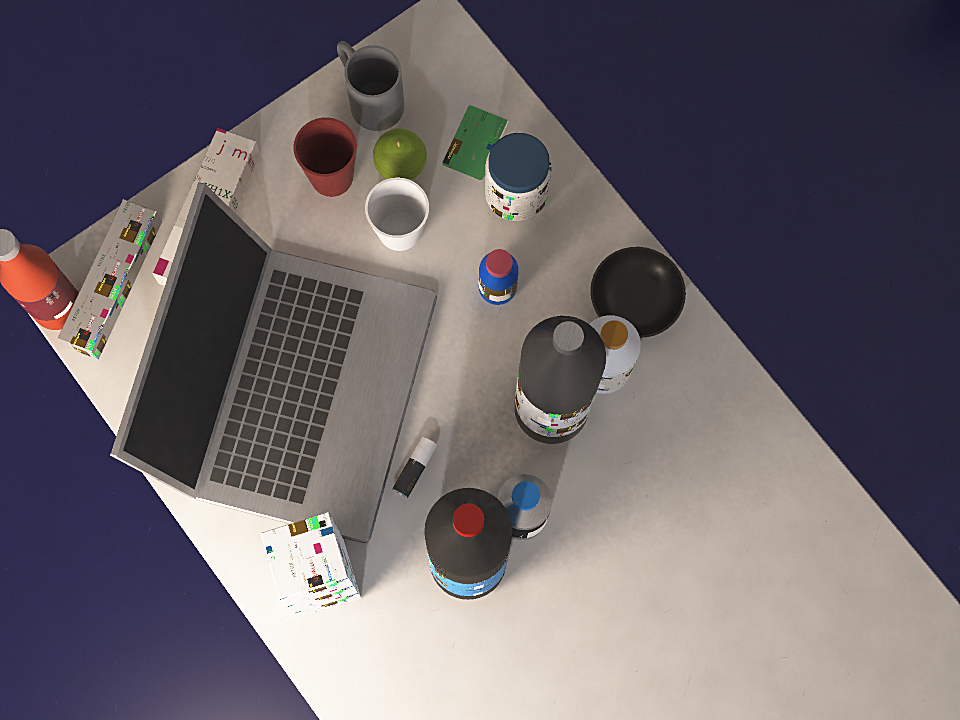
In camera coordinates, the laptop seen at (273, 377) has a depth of 1.8 metres.
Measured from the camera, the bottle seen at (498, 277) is 1.8 metres away.
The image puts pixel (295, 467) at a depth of 1.8 metres.
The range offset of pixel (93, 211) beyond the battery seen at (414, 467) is 1.1 metres.
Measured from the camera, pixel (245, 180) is 1.9 metres away.
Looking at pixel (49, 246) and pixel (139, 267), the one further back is pixel (49, 246).
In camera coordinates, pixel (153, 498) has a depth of 2.7 metres.
